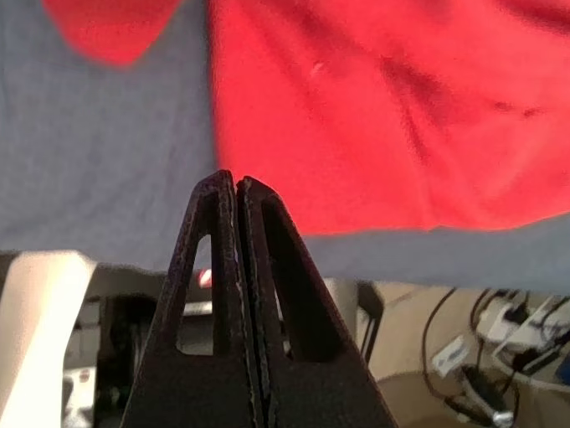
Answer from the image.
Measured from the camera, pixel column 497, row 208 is 263 mm away.
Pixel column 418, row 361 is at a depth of 1259 mm.
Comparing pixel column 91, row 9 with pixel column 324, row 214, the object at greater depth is pixel column 324, row 214.
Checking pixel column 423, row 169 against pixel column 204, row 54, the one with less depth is pixel column 204, row 54.
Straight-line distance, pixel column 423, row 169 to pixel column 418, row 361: 1102 mm.
